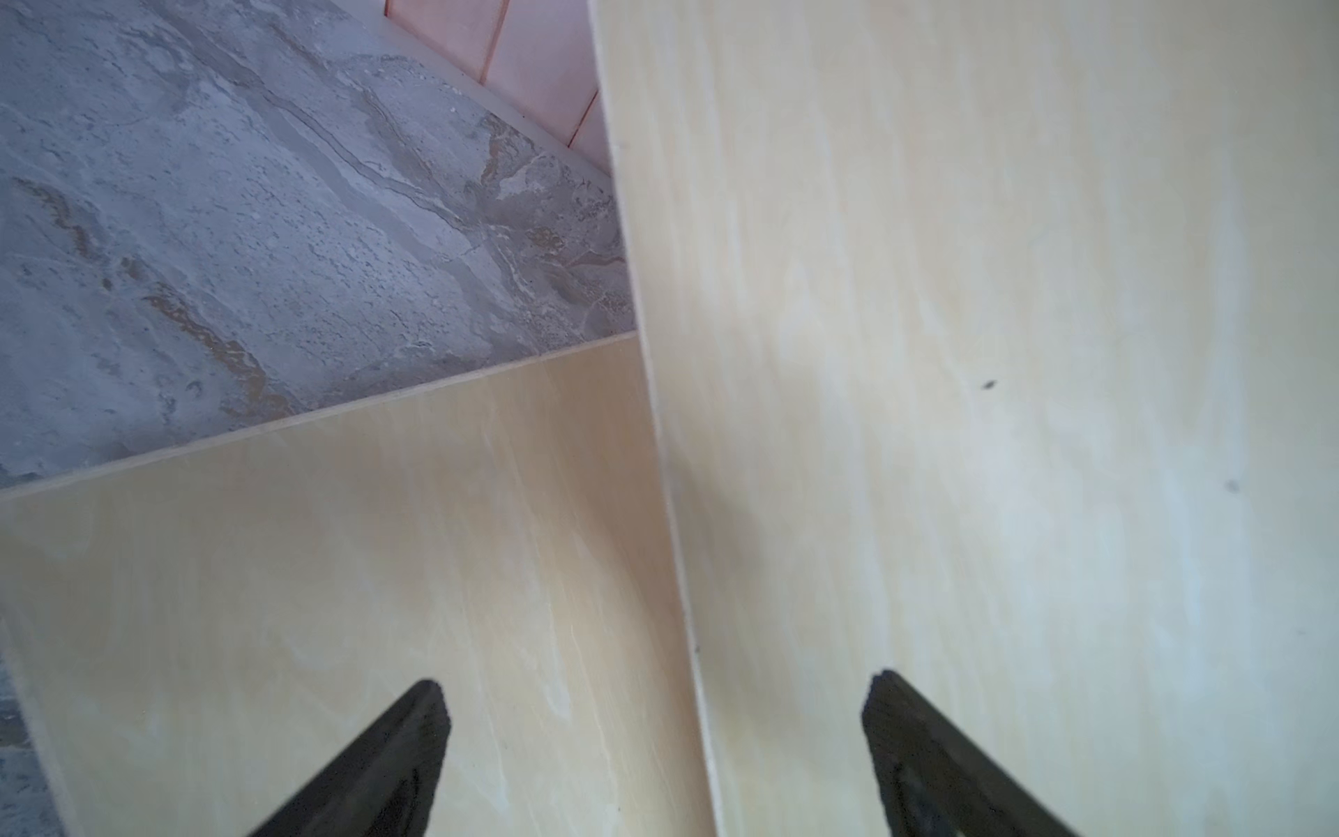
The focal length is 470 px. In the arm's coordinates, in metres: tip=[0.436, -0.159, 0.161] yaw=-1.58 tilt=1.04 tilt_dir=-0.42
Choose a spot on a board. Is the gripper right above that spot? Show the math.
Board: pixel (983, 245)
Going straight down, the gripper lands at: (508, 681)
Offset right in the picture: about 0.048 m
Offset up in the picture: about 0.086 m
Picture right, in the arm's axes = (cos(yaw), sin(yaw)) = (cos(-1.58), sin(-1.58)) = (-0.009, -1.000)
Picture up, in the arm's axes = (-sin(yaw), cos(yaw)) = (1.000, -0.009)
Move = offset right * picture right + offset up * picture up = 0.048 * (-0.009, -1.000) + 0.086 * (1.000, -0.009) = (0.086, -0.049) m
Goal = tip + move = (0.436, -0.159) + (0.086, -0.049) = (0.522, -0.208) m
Length of the move = sqrt(0.086^2 + (-0.049)^2) = 0.099 m
Lined up (within 0.02 m)? 0.099 >= 0.02, so no
